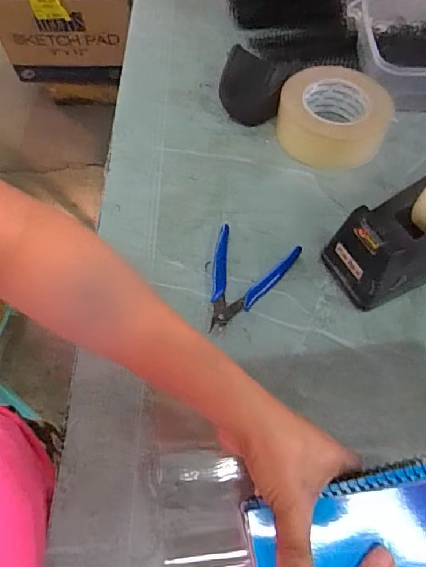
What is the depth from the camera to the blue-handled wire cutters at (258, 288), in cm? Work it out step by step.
Edge pixels: (222, 224), (222, 328)
Physical size across the line of sight ≈ 10.4 cm
Size in the image = 328 - 224 = 104 px
Focal length ≈ 460 px
Distance from the camera = focal length × physical size / size in the image = 460 × 10.4 / 104 = 46.0 cm
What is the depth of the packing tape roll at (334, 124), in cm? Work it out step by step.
Edge pixels: (276, 117), (393, 117)
Physical size across the line of sight ≈ 14.3 cm
Size in the image = 393 - 276 = 117 px
Distance from the camera = focal length × physical size / size in the image = 460 × 14.3 / 117 = 56.2 cm
